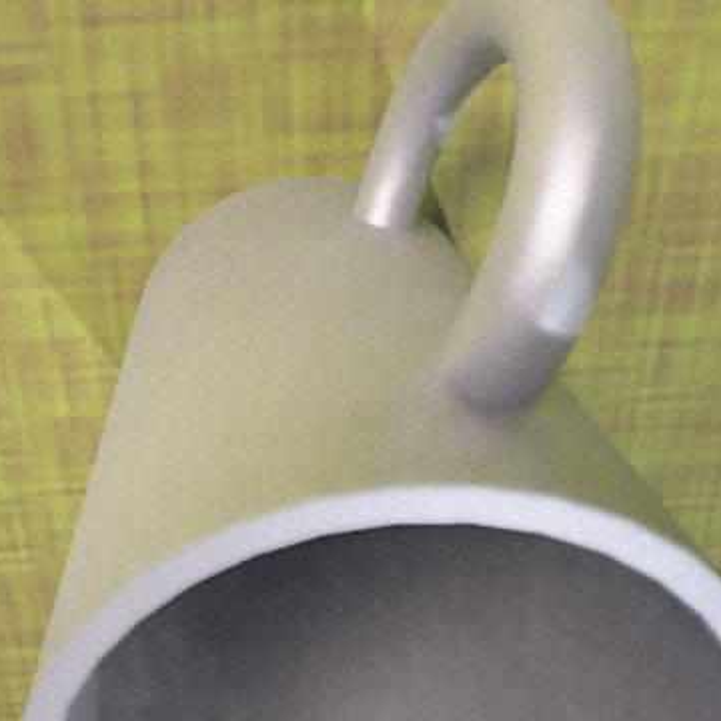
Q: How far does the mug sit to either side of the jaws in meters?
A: right 0.001 meters
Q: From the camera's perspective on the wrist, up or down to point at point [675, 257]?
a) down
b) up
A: b
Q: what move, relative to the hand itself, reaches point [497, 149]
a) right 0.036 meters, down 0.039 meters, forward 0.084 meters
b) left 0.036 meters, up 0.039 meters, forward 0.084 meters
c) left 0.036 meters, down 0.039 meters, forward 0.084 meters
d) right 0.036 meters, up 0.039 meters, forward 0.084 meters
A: d
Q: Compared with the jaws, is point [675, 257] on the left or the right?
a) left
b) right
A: b
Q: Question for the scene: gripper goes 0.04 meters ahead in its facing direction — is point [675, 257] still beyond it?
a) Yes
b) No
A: a
